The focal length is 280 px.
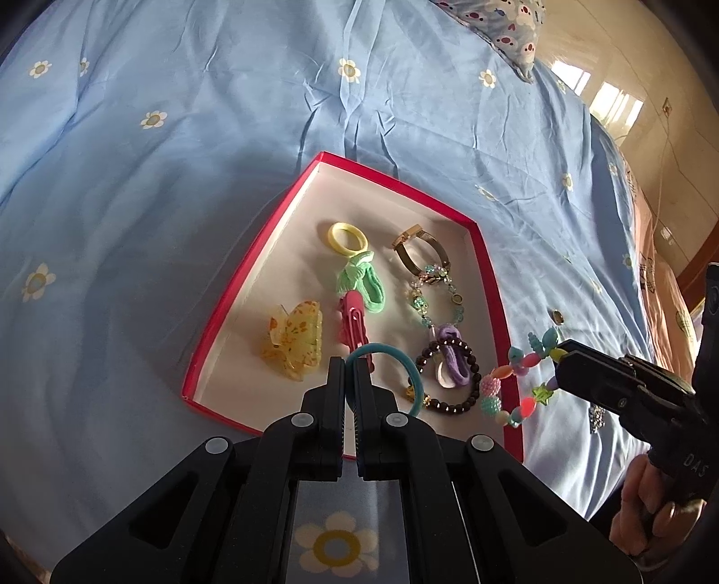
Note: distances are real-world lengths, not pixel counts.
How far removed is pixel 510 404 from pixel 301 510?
16.3cm

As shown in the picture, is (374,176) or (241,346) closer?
(241,346)

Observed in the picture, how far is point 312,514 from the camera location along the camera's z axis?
116 millimetres

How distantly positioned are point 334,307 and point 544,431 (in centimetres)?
21.7

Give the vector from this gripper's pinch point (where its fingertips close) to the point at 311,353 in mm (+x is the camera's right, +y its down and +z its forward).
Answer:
(-19, -4, 15)

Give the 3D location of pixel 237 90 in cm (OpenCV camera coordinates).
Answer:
(-17.3, -32.5, 32.3)

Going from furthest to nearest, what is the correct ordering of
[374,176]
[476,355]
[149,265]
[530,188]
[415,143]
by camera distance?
1. [530,188]
2. [415,143]
3. [374,176]
4. [476,355]
5. [149,265]

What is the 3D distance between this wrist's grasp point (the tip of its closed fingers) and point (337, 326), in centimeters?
5.9

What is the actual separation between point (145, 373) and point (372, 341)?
0.499 ft

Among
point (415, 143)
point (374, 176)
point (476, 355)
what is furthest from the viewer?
point (415, 143)

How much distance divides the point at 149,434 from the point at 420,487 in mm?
146

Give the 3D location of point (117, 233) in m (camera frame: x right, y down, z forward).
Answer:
(-0.215, -0.058, 0.188)

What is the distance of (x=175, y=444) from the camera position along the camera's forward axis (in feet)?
0.376

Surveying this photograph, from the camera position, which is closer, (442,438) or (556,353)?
(442,438)

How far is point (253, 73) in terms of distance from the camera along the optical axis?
0.317 meters

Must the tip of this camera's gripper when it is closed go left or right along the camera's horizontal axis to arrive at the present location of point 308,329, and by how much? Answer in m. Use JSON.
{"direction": "left", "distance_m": 0.021}

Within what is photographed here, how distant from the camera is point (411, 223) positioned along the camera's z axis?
0.991 ft

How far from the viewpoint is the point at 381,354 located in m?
0.186

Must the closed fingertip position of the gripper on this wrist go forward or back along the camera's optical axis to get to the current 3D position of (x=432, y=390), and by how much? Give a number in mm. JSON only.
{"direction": "forward", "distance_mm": 50}

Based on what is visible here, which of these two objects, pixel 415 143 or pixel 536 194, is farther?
pixel 536 194

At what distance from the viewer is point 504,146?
18.29 inches

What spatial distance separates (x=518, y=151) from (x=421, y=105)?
0.837 feet

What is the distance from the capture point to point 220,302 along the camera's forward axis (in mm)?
137

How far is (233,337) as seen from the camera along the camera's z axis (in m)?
0.156

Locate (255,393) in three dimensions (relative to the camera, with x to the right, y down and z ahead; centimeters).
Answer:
(-5.1, 5.5, 14.2)

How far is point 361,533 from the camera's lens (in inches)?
4.47

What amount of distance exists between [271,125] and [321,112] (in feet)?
0.281
